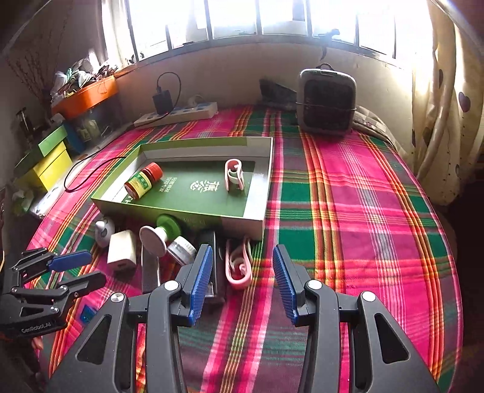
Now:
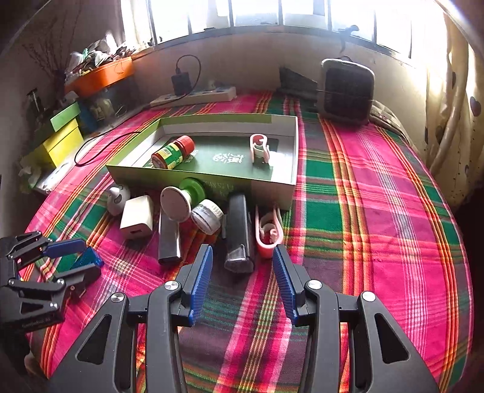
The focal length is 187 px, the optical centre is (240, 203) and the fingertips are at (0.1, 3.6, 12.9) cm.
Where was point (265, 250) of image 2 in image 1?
[234, 285]
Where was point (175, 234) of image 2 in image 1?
[156, 267]
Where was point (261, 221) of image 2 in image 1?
[231, 256]
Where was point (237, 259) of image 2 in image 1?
[207, 296]
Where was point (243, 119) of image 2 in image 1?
[219, 143]
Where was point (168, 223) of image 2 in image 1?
[148, 257]
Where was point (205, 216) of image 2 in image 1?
[179, 253]
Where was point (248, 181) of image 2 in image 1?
[218, 217]
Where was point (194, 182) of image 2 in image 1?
[169, 219]
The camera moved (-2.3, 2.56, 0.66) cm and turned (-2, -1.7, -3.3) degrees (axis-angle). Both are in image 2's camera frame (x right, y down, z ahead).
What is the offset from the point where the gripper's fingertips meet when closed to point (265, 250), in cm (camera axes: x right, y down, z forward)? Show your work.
Match in image 1: (234, 285)
Lens distortion: small
Without the rotation = (234, 285) rotated by (2, 1.7, 3.3) degrees = (235, 277)
Disparity in x = 235 − 265 = -30 px
Pixels from centre = 235 − 240 = -5 px
Depth = (focal length × move right − pixels from centre × move ahead) / disparity = (187 × (-2.3) − (-5) × 0.66) / (-30) = (-430.1 − (-3.3)) / (-30) = -426.8 / (-30) = 14.2 cm
Right of the camera = (x − centre x) × depth / focal length = (265 − 240) × 14.2 / 187 = 1.9 cm
Down from the camera = (y − centre y) × depth / focal length = (250 − 203) × 14.2 / 187 = 3.6 cm
Offset = (right, down, depth) − fingertips = (1.9, 3.6, 14.2) − (0.1, 3.6, 12.9) = (1.8, 0.0, 1.3) cm
Would closing now pinch that exact spot? maybe
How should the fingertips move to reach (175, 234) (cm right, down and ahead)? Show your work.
Match in image 1: (156, 267)
Lens distortion: too large to triangulate
Depth by eye ≈ 15.9 cm
Right of the camera ≈ -5.8 cm
Down from the camera ≈ 2.8 cm
Offset = (right, down, depth) − fingertips = (-5.8, 2.8, 15.9) − (0.1, 3.6, 12.9) = (-5.9, -0.8, 3.0) cm
Would closing now pinch that exact spot? no
